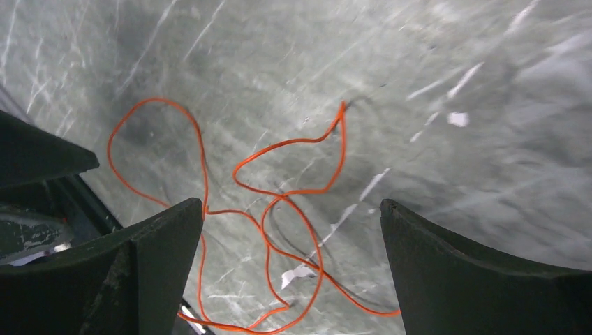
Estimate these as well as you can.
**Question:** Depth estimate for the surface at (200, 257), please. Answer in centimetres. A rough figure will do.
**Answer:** Roughly 24 cm.

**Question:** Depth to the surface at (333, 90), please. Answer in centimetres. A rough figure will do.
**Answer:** Roughly 15 cm.

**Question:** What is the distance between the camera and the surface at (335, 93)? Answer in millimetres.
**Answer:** Roughly 151 mm.

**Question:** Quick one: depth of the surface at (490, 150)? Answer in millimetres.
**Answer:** Roughly 125 mm.

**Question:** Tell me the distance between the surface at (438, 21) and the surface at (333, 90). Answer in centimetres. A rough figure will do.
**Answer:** Roughly 5 cm.

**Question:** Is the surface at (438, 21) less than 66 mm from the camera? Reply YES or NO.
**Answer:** NO.

